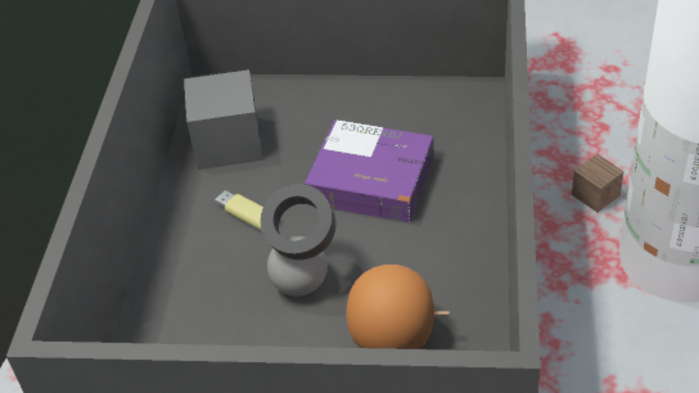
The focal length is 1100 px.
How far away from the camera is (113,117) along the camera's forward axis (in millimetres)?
780

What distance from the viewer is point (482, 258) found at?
81.7 cm

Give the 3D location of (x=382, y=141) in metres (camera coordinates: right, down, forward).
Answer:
(0.026, -0.043, 0.876)

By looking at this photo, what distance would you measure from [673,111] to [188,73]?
46.4 centimetres

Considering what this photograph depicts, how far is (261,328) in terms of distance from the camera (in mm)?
787

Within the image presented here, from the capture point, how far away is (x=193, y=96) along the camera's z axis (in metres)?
0.885

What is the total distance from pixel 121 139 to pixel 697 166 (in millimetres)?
399

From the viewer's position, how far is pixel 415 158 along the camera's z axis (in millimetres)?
860

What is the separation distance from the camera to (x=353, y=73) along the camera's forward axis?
38.28 inches

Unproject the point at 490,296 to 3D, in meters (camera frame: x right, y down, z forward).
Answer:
(0.101, 0.072, 0.792)

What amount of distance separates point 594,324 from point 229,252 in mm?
275

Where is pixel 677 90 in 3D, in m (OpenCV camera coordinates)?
(0.199, -0.064, 0.655)

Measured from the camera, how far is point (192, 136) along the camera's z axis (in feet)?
2.876

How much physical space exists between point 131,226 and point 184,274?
2.05 inches

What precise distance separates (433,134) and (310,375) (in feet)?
1.103

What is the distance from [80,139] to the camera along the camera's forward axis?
7.229 ft

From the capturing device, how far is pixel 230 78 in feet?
2.946
